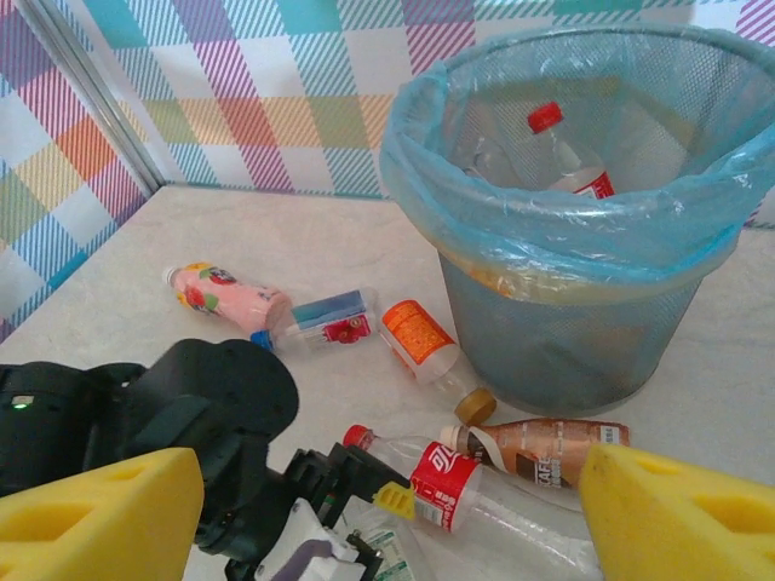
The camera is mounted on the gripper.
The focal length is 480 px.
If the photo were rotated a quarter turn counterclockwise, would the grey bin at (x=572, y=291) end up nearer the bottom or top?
top
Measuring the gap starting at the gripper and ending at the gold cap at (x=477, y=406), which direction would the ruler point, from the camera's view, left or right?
right
